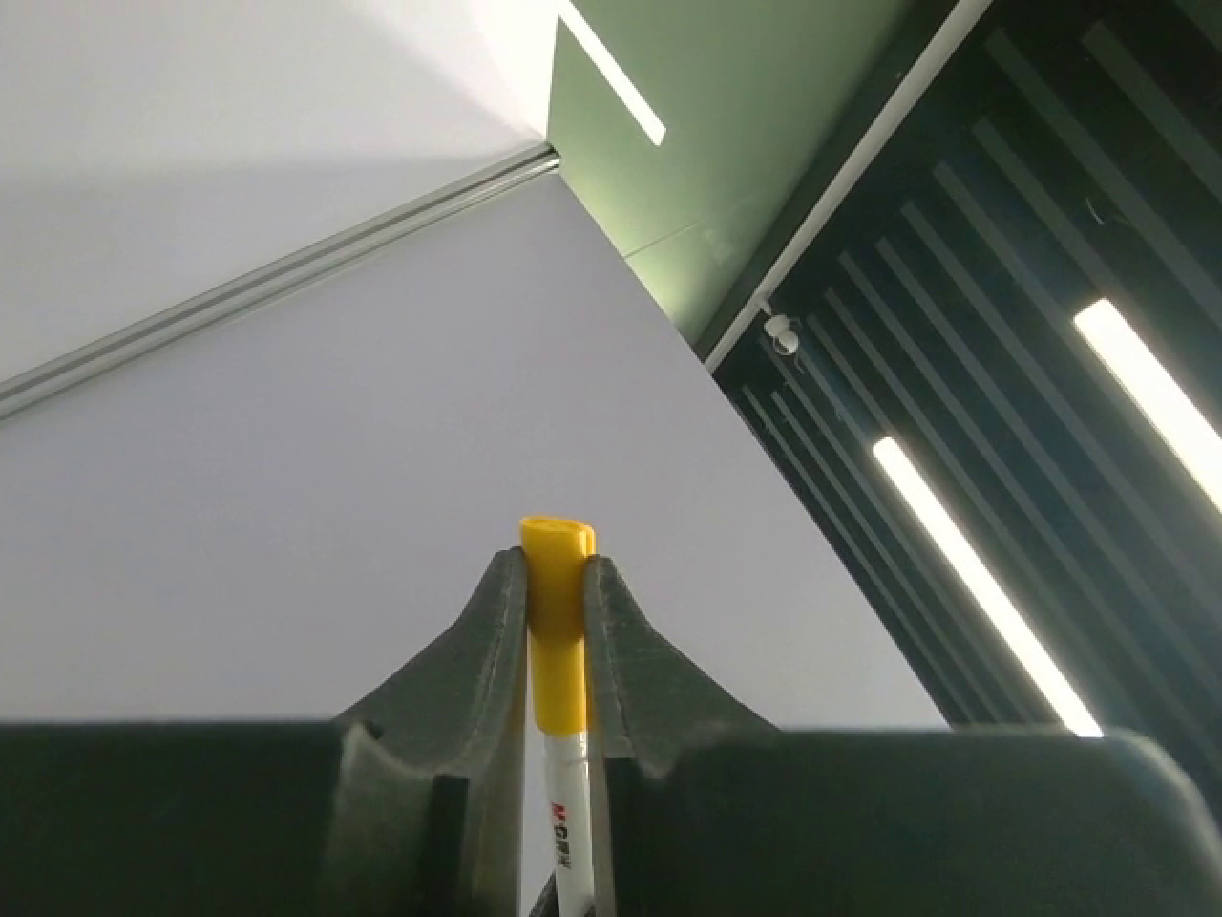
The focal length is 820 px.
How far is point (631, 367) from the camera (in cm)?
100.7
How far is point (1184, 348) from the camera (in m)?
1.806
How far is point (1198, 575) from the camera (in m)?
2.021
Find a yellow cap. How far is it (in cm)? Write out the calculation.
Pixel: (560, 543)
Endpoints: (557, 520), (557, 734)
Apparent span = 734 - 520 = 214 px
Real span ~ 3.5 cm
Depth = focal length * real span / apparent span = 820 * 3.5 / 214 = 13.4 cm
